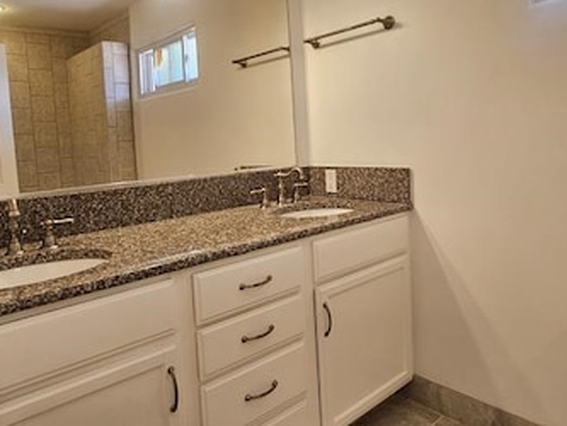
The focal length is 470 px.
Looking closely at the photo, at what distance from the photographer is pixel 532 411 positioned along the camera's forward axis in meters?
1.75

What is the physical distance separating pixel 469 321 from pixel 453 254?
0.26 m

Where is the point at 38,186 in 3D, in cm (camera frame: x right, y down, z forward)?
(-81, -10, 162)

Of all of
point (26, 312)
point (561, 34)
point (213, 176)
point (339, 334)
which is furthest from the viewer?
point (213, 176)

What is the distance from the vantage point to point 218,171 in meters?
2.09

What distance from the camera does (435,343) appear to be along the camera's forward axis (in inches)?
79.3

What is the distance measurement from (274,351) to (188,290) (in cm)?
40

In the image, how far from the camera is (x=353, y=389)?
5.95ft

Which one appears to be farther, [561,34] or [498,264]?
[498,264]

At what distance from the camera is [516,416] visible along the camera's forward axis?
5.88ft

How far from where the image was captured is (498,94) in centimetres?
163

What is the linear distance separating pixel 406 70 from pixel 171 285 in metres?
1.27

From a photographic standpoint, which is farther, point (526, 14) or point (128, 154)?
point (128, 154)

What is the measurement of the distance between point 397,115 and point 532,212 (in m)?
0.65

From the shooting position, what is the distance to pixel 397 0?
186 centimetres

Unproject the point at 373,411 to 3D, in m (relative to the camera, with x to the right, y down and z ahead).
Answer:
(0.39, 0.82, 2.07)

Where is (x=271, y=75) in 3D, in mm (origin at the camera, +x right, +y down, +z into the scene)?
(-53, -669, 2225)

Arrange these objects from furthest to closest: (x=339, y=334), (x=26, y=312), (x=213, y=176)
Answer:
(x=213, y=176)
(x=339, y=334)
(x=26, y=312)

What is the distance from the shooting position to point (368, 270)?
1.82 meters

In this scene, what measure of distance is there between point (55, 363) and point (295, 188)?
4.54ft

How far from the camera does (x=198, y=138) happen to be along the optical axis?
2.02 meters

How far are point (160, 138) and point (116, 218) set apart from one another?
0.36 metres

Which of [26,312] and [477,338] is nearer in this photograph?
[26,312]
